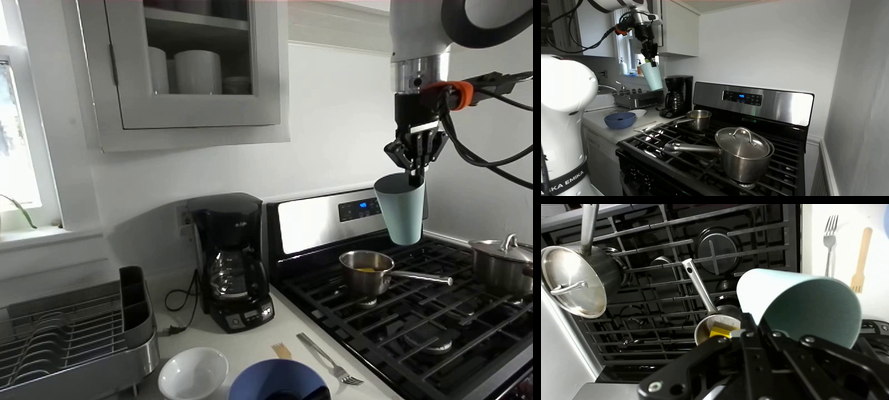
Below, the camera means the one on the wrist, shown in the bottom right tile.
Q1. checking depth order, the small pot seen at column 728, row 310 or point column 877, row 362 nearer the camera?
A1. point column 877, row 362

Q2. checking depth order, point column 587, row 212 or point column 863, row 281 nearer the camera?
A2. point column 587, row 212

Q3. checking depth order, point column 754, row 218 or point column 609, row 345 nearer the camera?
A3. point column 754, row 218

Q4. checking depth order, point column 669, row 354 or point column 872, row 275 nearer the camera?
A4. point column 872, row 275

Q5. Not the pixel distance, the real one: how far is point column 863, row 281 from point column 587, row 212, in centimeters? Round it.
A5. 65 cm

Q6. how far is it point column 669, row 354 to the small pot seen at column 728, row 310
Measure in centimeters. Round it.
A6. 34 cm

